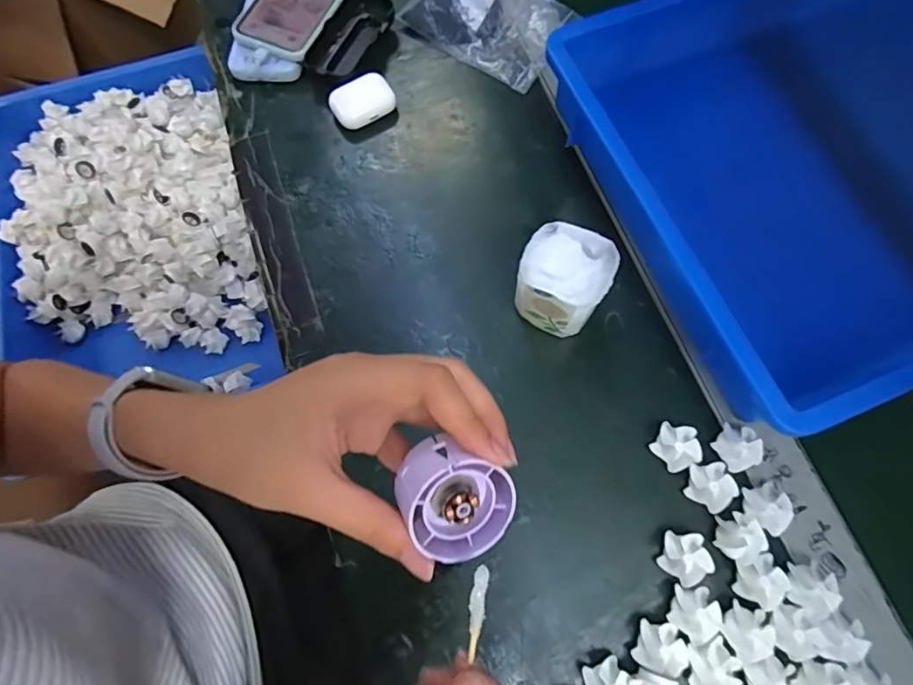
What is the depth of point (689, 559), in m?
0.34
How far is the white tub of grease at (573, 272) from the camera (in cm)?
40.1
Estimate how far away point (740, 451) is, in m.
0.37
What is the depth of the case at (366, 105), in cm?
48.8
